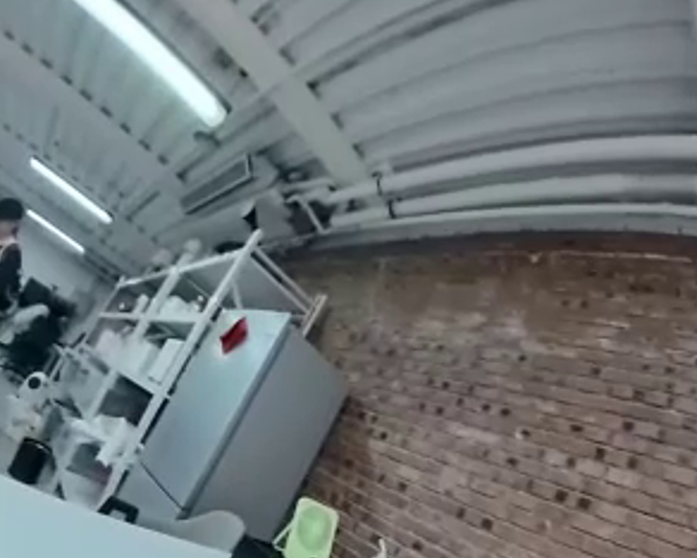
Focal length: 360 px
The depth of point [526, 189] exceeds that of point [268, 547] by 1.05 m.
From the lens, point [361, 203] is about 2.48 m away.
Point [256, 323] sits 1.46 m from the camera.
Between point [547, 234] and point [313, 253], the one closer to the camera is point [547, 234].
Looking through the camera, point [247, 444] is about 1.21 m away.
